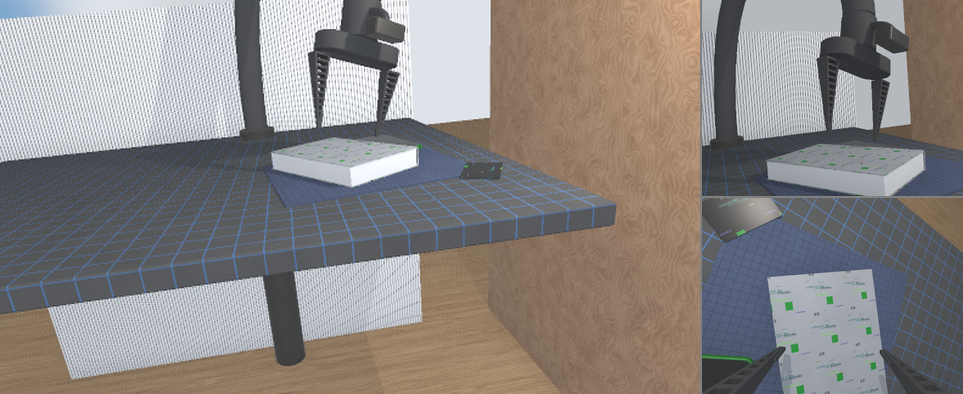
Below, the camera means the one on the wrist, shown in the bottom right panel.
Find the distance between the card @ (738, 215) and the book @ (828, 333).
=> ~7.8 inches
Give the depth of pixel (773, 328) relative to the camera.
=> ~6.8 inches
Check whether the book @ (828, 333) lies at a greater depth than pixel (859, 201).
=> no
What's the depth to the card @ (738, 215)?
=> ~6.5 inches
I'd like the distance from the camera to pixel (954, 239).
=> ~50.0 inches
